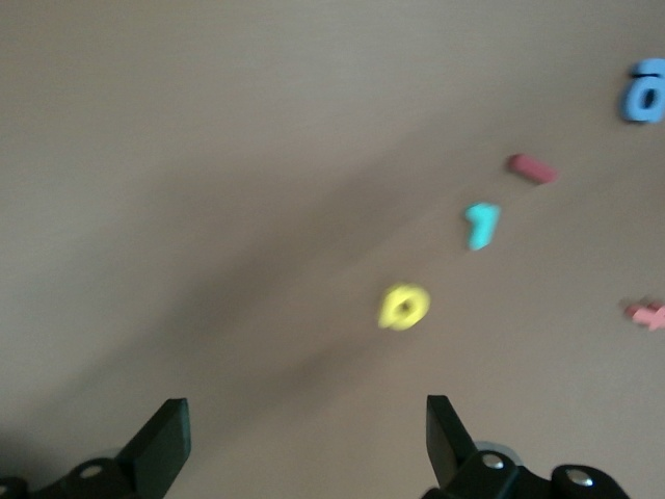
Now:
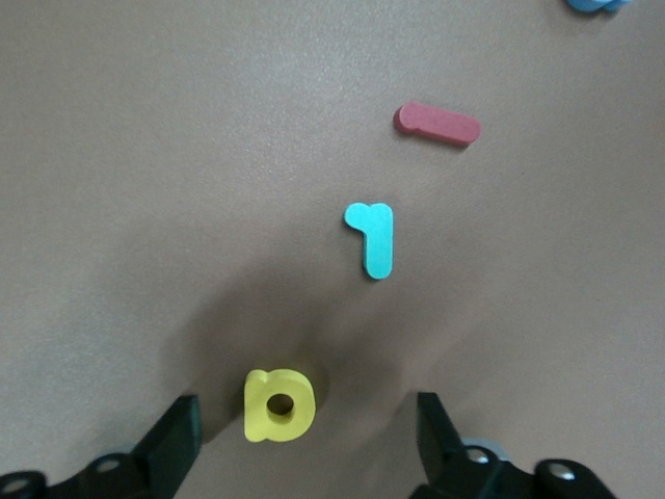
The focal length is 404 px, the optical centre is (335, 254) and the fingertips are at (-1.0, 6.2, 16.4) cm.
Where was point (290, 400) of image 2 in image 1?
[407, 306]
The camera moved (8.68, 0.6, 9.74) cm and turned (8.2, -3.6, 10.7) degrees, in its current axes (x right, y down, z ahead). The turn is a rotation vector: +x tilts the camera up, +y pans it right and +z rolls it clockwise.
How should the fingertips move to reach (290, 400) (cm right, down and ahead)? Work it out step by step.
Match in image 1: (407, 306)
Lens distortion: small
Without the rotation = (407, 306) rotated by (-8.2, 3.6, -10.7) degrees = (450, 350)
Parallax in x = 450 - 290 = 160 px
Pixels from centre = 450 - 335 = 115 px
Depth = (focal length · move right - pixels from centre · move ahead) / parallax = (404 · 8.68 - 115 · 9.74) / 160 = (3506.72 - 1120.1) / 160 = 2386.62 / 160 = 14.9 cm
Right of the camera = (x - centre x) · depth / focal length = (290 - 335) · 14.9 / 404 = -1.7 cm
Down from the camera = (y - centre y) · depth / focal length = (400 - 254) · 14.9 / 404 = 5.4 cm
From the fingertips = (right, down, depth) - fingertips = (-1.7, 5.4, 14.9) - (-1.0, 6.2, 16.4) = (-0.7, -0.8, -1.5) cm
Is that point where the fingertips would close? yes
